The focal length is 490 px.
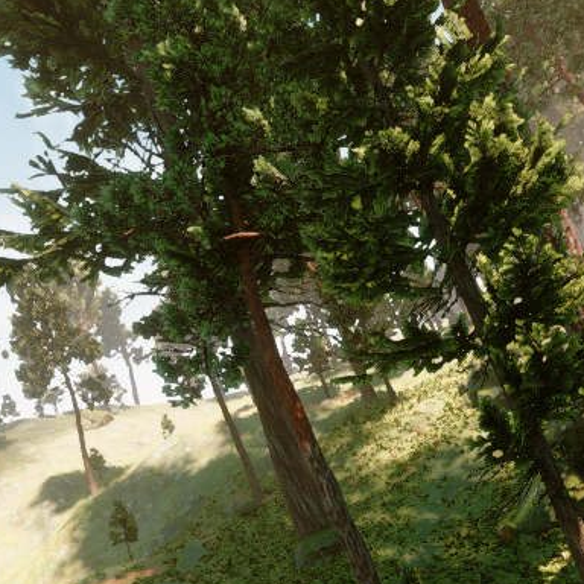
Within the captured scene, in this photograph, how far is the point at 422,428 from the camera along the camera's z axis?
29371mm

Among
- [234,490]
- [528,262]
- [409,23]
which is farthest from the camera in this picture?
[234,490]

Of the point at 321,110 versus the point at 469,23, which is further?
the point at 469,23

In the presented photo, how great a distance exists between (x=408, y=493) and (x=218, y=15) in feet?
71.6

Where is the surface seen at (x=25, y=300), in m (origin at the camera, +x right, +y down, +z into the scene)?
(-26.23, 1.07, 47.09)

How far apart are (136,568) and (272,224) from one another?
853 inches

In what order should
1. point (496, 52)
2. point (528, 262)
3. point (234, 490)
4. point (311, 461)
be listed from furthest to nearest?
point (234, 490) → point (311, 461) → point (496, 52) → point (528, 262)

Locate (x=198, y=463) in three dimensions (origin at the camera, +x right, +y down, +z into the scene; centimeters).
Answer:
(-895, 1646, 4423)

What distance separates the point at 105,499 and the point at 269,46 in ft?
136

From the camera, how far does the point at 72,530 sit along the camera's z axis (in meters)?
39.9

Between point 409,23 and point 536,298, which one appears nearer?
point 536,298

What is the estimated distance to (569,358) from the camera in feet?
34.4

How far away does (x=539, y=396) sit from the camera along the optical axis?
11152 millimetres

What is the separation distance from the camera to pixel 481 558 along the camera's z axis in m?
17.4

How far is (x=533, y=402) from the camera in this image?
10.8 metres

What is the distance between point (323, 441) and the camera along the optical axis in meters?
36.8

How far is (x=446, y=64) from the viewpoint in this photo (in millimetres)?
12162

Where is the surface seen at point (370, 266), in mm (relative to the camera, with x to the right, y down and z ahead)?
(1988, -546, 12803)

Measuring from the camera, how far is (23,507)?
4690 cm

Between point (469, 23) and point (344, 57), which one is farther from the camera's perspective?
point (469, 23)

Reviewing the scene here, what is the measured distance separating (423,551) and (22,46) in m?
30.9

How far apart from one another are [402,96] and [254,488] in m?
26.6

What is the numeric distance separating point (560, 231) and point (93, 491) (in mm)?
47645
